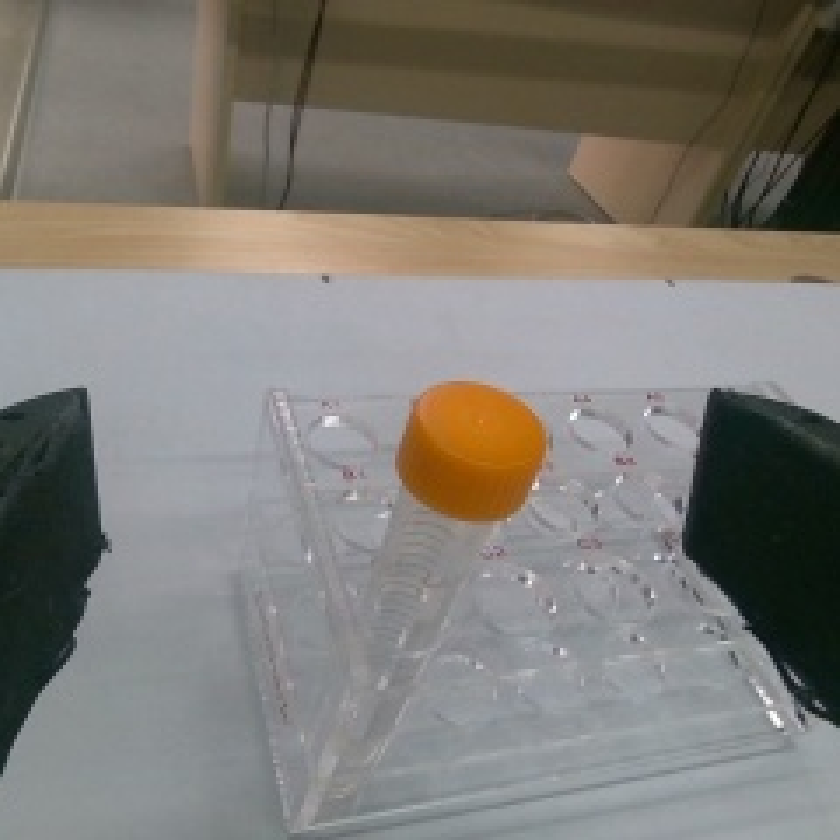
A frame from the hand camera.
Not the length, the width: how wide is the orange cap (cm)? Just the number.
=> 2.1
